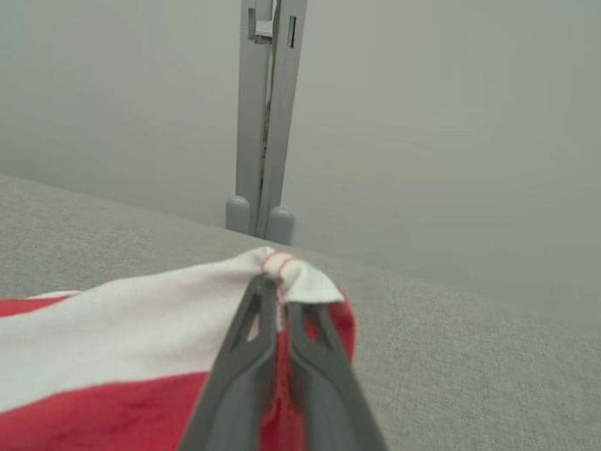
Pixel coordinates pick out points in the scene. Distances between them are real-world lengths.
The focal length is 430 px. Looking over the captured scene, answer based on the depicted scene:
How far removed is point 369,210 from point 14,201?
1.476 ft

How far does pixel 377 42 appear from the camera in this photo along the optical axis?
52.3 cm

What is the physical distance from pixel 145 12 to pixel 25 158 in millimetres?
371

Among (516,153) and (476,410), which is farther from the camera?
(516,153)

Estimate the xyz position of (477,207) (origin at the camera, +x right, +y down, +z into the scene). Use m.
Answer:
(0.238, -0.024, 0.597)

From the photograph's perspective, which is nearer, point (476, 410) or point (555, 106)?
point (476, 410)

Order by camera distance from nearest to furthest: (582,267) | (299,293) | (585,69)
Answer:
(299,293)
(585,69)
(582,267)

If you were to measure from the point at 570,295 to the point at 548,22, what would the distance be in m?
0.37

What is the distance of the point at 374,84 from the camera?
54.7cm

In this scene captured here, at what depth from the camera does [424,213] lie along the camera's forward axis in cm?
62.0

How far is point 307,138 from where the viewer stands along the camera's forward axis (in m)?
0.60

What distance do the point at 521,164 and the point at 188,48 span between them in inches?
17.95

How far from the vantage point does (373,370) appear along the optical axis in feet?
0.86

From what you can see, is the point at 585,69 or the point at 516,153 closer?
the point at 585,69

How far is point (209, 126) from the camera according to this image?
0.62 m

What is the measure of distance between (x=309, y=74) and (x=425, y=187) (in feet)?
0.71

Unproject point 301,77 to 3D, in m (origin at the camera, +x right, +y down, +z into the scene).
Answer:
(0.001, -0.190, 0.563)

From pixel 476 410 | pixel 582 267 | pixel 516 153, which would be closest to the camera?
pixel 476 410

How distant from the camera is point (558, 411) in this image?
10.39 inches

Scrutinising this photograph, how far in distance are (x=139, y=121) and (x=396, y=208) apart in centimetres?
40.6

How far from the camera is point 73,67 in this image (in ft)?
2.04

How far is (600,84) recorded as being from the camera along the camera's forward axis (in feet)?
1.62

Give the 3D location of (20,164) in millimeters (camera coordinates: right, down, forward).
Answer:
(-509, -113, 740)
